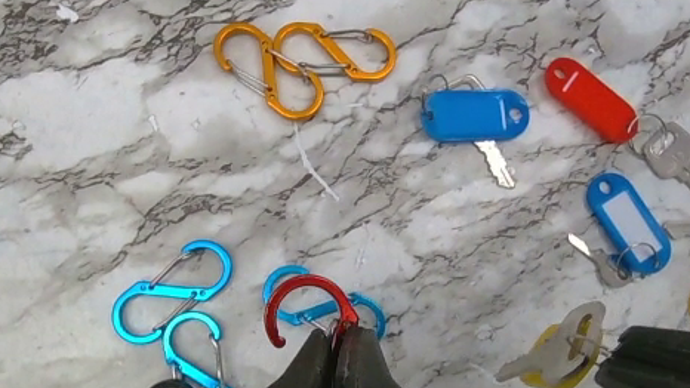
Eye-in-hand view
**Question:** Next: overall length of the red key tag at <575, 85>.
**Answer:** The overall length of the red key tag at <575, 85> works out to 0.047 meters.

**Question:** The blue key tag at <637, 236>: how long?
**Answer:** A ruler laid along the blue key tag at <637, 236> would read about 0.048 meters.

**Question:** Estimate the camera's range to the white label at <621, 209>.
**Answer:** The distance between the lens and the white label at <621, 209> is 0.252 meters.

